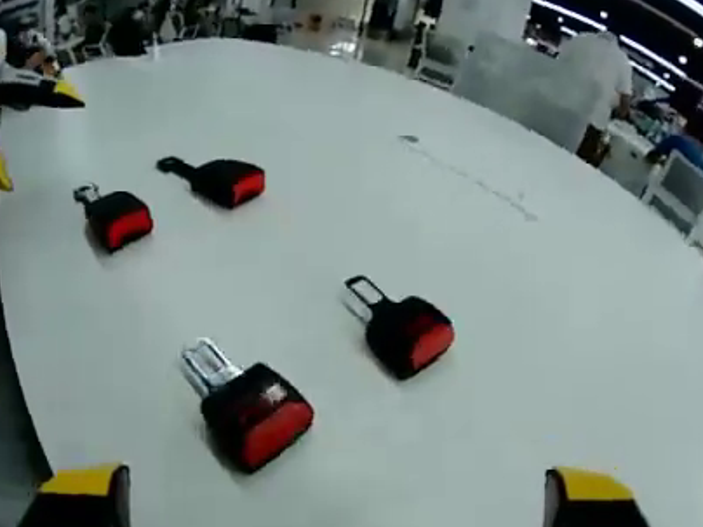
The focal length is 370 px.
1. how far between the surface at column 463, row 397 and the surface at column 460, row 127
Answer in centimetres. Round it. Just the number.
65
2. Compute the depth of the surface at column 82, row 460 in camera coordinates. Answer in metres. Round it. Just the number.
0.15
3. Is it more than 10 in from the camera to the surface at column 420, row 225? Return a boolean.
True
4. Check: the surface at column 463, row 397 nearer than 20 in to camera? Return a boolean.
True
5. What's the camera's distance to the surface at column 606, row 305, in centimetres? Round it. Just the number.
40
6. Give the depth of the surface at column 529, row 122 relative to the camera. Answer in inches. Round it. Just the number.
42
